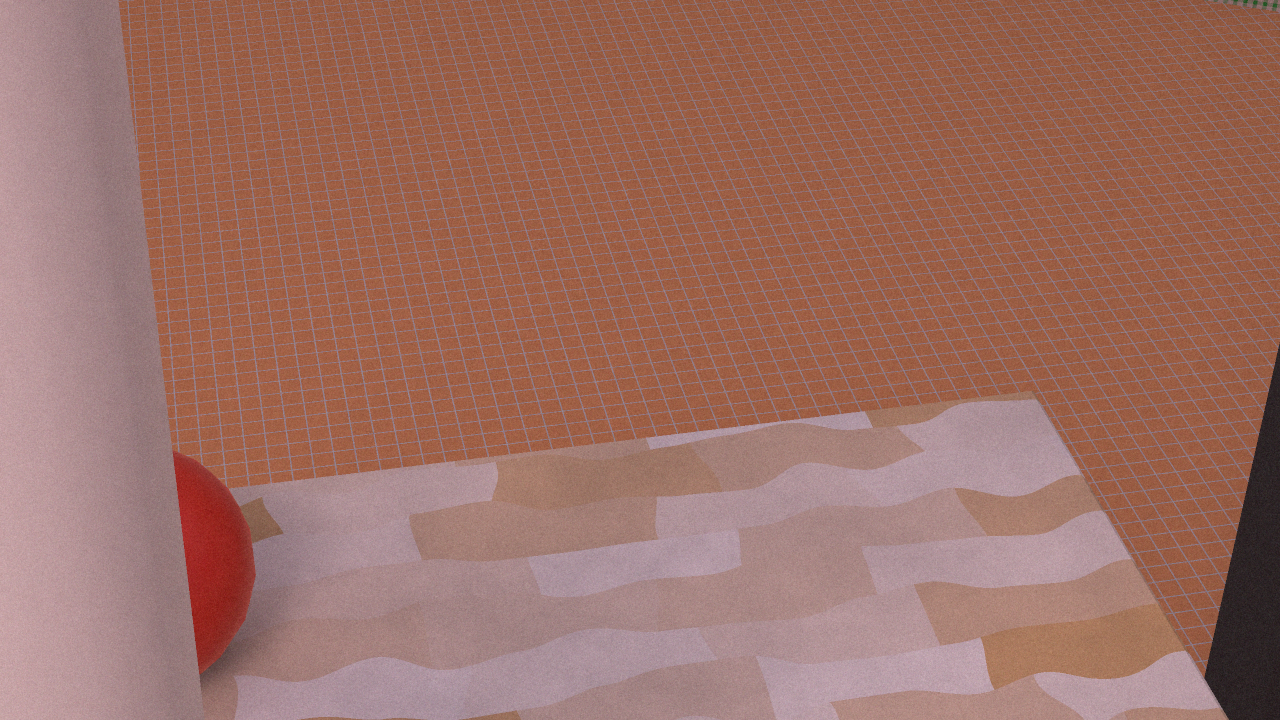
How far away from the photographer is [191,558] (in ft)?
2.194

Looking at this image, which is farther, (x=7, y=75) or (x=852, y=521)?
(x=852, y=521)

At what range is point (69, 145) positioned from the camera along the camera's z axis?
0.936 feet

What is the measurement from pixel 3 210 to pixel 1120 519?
175.9 centimetres

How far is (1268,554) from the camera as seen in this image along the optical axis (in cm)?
153.7

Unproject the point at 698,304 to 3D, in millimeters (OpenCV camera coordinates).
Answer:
(58, -55, 2219)

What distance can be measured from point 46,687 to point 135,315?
58 millimetres

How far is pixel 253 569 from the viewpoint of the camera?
700 mm

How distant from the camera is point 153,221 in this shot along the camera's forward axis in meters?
2.328

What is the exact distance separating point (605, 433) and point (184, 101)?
777 mm

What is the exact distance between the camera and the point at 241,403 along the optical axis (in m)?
2.077

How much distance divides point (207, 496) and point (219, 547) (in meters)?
0.017

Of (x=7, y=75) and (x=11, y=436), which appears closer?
(x=7, y=75)

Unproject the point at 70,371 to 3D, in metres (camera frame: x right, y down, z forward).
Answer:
(-0.077, 0.002, 0.301)

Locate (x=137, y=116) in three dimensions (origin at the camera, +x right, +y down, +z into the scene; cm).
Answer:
(-56.5, -27.4, 250.4)

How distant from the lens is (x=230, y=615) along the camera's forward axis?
0.685 metres

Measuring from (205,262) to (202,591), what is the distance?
1.635 meters

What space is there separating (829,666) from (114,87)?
1.532 feet

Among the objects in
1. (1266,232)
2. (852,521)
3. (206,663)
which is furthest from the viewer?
(1266,232)

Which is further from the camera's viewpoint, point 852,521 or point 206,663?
point 852,521

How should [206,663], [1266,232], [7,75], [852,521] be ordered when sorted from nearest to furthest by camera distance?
[7,75] < [206,663] < [852,521] < [1266,232]

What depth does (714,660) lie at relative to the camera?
2.373 ft

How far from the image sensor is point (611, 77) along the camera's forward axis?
2593 millimetres
